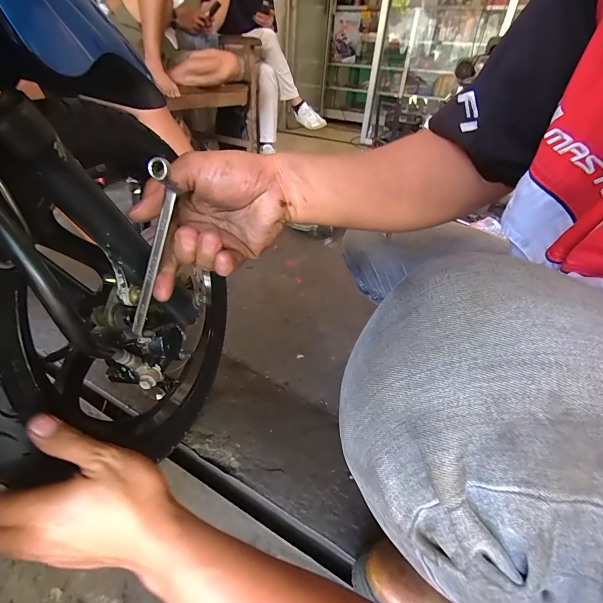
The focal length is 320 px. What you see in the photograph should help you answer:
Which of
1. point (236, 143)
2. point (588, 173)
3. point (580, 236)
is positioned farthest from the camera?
point (236, 143)

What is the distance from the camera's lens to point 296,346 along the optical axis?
809 mm

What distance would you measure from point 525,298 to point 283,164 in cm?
22.5

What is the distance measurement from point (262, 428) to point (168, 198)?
0.451 m

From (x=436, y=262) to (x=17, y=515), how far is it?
1.055ft

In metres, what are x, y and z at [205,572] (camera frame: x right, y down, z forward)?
(-0.064, 0.180, 0.216)

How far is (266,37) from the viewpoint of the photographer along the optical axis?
1879 mm

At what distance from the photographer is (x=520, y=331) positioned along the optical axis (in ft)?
0.392

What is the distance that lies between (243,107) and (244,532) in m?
2.205

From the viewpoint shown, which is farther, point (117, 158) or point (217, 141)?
point (217, 141)

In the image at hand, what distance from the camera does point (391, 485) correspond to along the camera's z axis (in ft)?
0.465

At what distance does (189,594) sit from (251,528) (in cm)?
24.4

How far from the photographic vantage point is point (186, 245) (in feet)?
0.813

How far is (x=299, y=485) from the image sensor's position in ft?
1.621

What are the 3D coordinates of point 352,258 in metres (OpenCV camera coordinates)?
(0.092, -0.078, 0.589)

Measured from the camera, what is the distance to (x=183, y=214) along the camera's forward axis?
0.290m

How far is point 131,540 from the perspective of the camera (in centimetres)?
23.2

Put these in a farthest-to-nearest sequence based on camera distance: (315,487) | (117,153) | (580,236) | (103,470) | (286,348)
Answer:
(286,348) > (315,487) > (117,153) > (103,470) > (580,236)

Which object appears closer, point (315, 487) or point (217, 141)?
point (315, 487)

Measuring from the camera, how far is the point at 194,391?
0.542 meters

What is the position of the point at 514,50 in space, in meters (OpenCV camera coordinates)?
(0.166, -0.195, 0.253)

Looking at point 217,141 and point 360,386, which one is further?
point 217,141

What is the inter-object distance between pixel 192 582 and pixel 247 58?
7.478 feet
